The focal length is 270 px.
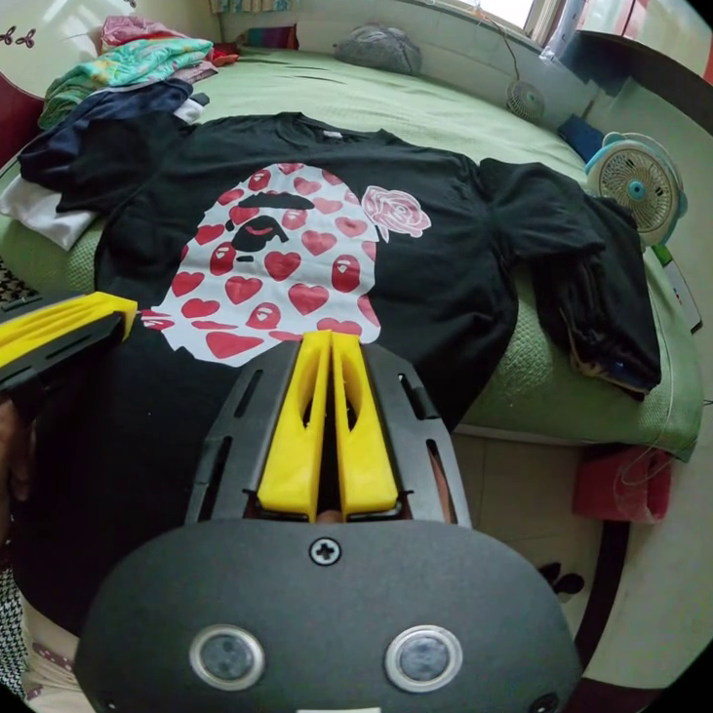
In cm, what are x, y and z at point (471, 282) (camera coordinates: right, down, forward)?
(13.1, -8.2, 28.7)

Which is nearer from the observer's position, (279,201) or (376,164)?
(279,201)

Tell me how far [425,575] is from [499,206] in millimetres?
432

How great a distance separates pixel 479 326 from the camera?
0.890ft

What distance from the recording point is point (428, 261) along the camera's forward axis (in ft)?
0.959

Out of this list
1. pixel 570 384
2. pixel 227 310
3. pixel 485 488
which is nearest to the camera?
pixel 227 310

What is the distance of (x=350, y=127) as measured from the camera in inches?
16.24

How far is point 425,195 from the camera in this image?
350 millimetres

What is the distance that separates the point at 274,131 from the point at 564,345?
0.554 m

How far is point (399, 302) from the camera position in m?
0.269

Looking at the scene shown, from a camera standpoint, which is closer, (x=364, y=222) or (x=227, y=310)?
(x=227, y=310)

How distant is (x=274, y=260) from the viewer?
0.266 metres

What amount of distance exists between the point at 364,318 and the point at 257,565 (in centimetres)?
23.0

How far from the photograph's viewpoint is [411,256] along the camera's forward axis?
0.956 ft

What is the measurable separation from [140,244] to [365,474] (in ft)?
1.205

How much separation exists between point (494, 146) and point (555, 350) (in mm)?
568

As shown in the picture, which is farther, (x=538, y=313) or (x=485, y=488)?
(x=485, y=488)

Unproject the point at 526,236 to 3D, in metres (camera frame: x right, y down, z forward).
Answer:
(0.213, -0.145, 0.283)

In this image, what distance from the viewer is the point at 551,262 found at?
0.907ft

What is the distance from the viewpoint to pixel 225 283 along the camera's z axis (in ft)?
0.839

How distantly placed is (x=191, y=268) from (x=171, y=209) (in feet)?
0.381

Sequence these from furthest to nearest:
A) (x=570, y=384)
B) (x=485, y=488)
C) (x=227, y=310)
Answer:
(x=485, y=488), (x=570, y=384), (x=227, y=310)

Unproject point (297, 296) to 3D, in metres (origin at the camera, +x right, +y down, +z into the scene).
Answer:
(-0.058, -0.059, 0.258)
